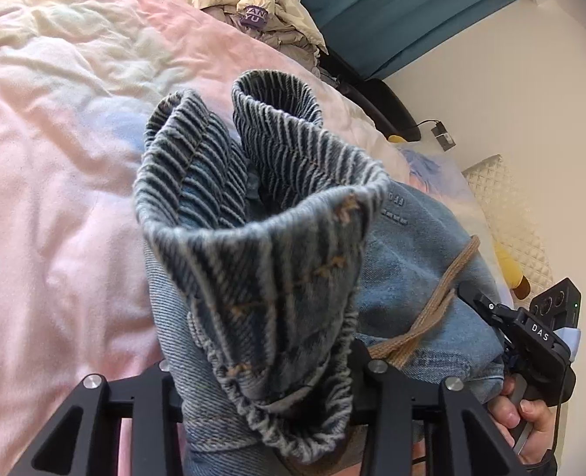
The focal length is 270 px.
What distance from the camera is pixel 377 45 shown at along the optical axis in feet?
4.652

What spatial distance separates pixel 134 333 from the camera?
115mm

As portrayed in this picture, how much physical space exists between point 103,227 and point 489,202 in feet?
4.486

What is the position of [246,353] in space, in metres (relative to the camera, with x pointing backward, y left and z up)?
(-0.058, 0.011, -0.027)

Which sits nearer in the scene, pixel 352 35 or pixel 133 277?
pixel 133 277

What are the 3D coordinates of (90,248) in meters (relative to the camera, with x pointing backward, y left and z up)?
(-0.116, 0.111, -0.005)

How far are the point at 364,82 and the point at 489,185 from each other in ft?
3.575

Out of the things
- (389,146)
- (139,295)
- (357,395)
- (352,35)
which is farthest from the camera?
(352,35)

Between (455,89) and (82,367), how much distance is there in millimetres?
1869

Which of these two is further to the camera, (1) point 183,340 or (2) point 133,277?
(2) point 133,277

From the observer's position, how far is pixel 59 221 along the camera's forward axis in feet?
0.348

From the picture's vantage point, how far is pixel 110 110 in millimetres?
158

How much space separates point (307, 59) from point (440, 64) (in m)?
1.005

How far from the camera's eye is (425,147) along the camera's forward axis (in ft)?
3.093

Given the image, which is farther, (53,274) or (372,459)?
(53,274)

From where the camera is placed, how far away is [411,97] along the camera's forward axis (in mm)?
1455

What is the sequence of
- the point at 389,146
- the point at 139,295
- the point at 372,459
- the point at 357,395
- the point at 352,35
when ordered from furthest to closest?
the point at 352,35 > the point at 389,146 > the point at 139,295 > the point at 357,395 > the point at 372,459

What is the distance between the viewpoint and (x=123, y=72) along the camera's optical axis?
18.4cm

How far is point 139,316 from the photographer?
0.121m

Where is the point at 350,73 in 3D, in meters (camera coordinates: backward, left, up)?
(-1.556, -0.415, 1.126)

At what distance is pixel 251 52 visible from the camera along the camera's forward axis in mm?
377

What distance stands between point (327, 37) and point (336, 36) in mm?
61

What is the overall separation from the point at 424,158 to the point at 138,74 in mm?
1000
